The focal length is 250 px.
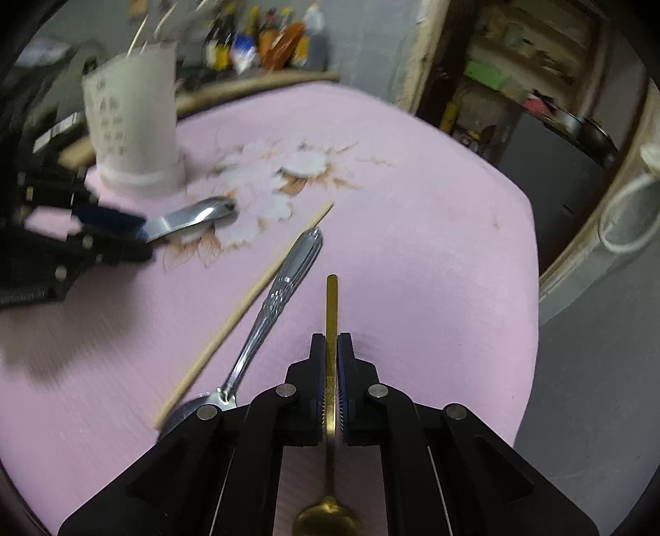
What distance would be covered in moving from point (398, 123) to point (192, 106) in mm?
381

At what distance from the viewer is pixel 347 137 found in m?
0.269

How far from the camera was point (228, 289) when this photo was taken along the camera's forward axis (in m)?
0.137

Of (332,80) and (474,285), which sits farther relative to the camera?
(332,80)

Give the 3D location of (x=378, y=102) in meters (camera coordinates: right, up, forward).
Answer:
(0.094, 0.318, 0.382)

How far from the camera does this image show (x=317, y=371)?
9.0 centimetres

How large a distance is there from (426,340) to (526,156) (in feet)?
3.474

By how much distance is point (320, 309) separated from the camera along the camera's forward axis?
13.8 centimetres

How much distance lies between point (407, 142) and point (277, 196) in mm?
208

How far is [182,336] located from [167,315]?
0.017m

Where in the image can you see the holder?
(133, 119)

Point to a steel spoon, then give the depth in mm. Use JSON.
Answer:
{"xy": [284, 297], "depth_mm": 139}

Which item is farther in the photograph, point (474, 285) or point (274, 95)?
point (274, 95)

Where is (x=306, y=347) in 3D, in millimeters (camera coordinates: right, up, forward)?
(-10, -36, 123)

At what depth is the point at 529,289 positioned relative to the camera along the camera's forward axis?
6.57 inches

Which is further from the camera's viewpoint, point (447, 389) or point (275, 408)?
point (447, 389)

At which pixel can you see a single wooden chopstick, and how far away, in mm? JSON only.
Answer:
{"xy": [247, 302], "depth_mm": 134}

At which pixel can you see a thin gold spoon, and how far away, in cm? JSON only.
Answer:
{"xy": [333, 304], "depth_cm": 13.7}

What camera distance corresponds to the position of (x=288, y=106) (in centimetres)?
32.0

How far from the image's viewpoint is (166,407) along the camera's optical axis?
3.61 inches

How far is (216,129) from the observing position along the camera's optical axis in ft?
0.863
